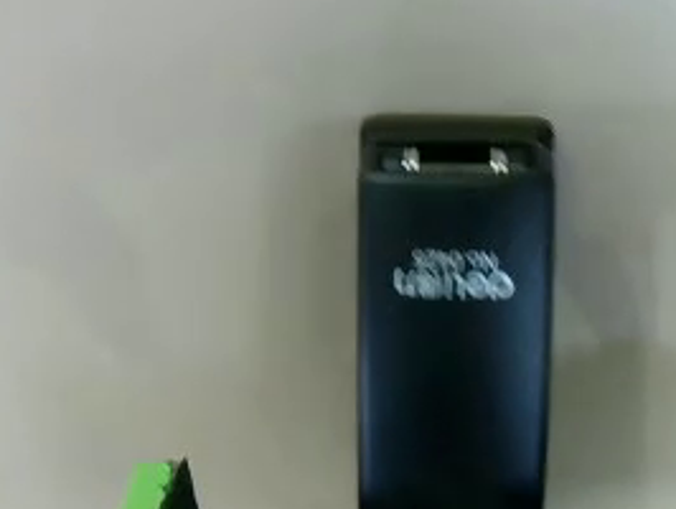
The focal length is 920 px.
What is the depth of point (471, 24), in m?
0.157
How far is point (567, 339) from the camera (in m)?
0.172
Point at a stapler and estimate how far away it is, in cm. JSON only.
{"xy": [453, 411], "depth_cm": 13.3}
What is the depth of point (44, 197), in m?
0.173
